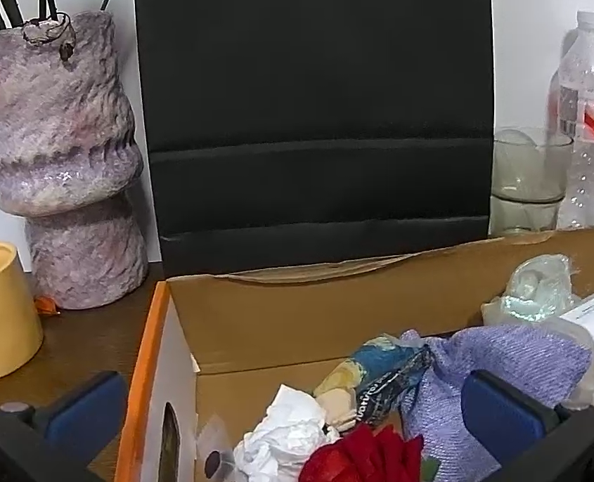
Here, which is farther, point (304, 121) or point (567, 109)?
point (567, 109)

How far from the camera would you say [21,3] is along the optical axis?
0.418 metres

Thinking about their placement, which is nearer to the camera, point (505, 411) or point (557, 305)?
point (505, 411)

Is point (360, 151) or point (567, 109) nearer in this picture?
point (360, 151)

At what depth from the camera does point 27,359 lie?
1.154 feet

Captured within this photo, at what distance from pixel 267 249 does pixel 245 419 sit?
14.4cm

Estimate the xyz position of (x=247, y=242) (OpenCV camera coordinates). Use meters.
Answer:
(-0.037, 0.001, 0.394)

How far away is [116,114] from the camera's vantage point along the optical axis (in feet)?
1.269

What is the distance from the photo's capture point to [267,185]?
38.0 cm

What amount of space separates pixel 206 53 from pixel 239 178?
0.093 m

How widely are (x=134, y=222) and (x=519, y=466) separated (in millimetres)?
418

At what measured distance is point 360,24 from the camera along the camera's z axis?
33.7 centimetres

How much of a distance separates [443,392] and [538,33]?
14.40 inches

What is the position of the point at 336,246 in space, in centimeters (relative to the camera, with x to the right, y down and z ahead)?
(3.0, 0.4, 39.5)

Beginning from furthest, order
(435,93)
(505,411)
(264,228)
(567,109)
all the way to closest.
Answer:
(567,109)
(264,228)
(435,93)
(505,411)

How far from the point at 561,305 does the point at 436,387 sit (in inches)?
3.64

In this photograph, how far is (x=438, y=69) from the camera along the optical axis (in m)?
0.343

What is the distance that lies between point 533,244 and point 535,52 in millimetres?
233

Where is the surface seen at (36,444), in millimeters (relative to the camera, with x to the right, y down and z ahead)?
(-44, 35, 77)

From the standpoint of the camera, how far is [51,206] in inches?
14.40

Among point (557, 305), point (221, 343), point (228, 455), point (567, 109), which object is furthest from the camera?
point (567, 109)

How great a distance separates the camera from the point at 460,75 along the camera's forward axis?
0.343 meters

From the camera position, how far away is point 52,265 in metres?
0.405
